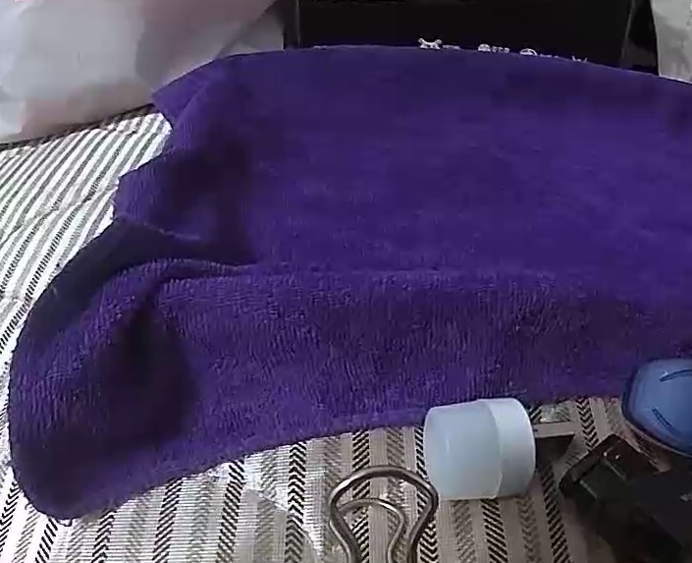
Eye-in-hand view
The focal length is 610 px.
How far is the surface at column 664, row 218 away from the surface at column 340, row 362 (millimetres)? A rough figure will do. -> 169 mm.
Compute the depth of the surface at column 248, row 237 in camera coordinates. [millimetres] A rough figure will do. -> 212 mm.
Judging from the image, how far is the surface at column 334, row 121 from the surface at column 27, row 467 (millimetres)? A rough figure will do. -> 215 mm.
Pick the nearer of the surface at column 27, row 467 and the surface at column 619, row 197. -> The surface at column 27, row 467.
